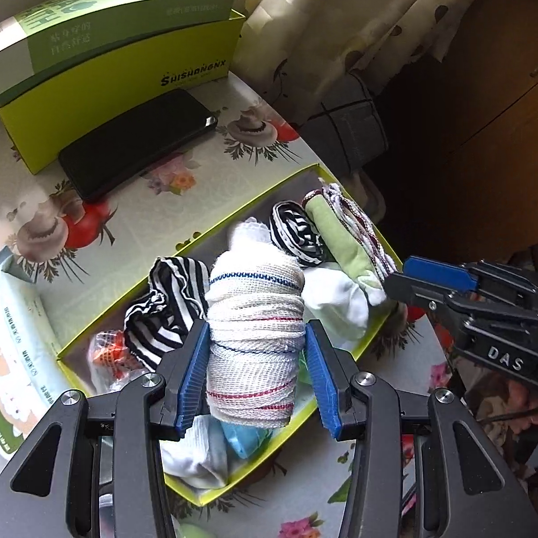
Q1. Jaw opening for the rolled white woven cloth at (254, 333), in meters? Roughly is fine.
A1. approximately 0.04 meters

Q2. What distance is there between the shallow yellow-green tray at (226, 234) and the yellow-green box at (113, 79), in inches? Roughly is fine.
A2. approximately 7 inches

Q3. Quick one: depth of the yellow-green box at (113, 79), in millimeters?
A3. approximately 191 millimeters

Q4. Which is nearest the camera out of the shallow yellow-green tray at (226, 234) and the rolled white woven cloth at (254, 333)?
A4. the rolled white woven cloth

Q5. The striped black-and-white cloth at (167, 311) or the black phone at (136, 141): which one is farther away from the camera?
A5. the black phone

